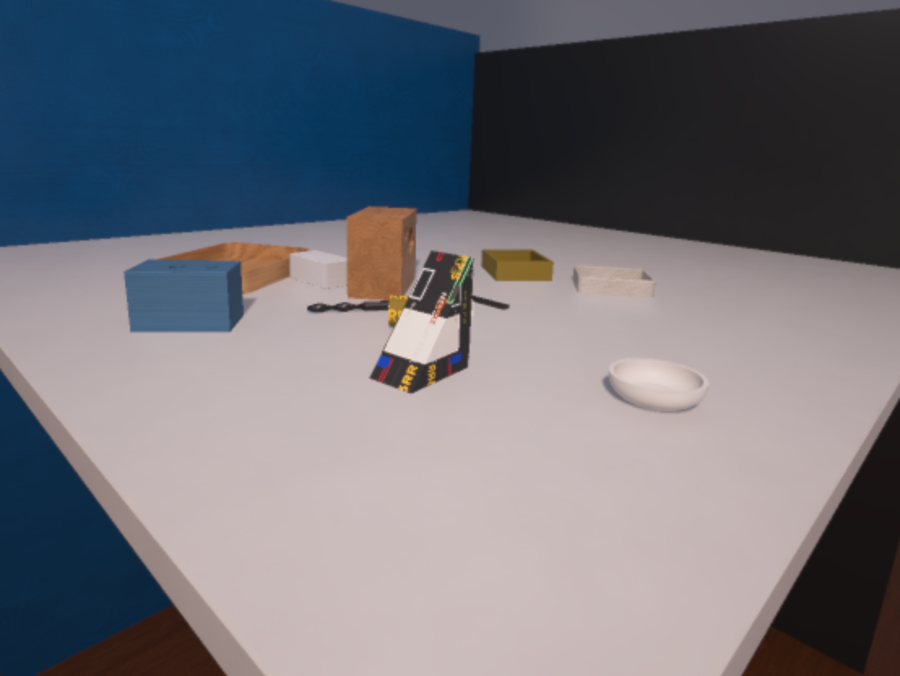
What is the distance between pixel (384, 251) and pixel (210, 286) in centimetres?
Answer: 20.9 centimeters
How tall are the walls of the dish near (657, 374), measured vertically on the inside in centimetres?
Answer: 1.7 centimeters
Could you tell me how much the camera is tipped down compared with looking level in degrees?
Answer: 19°
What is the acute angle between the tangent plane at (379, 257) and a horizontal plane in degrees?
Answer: 90°
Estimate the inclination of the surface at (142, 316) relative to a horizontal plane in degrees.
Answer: 90°
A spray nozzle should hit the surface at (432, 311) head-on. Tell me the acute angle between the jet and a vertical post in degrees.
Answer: 52°
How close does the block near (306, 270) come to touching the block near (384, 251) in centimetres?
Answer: 1.0 centimeters
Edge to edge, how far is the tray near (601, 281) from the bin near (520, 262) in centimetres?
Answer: 3.0 centimeters
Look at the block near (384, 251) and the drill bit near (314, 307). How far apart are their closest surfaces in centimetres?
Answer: 3.1 centimeters
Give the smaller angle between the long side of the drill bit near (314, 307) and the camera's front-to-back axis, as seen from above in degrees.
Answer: 74°
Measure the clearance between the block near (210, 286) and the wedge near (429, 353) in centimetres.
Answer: 18.2 centimeters
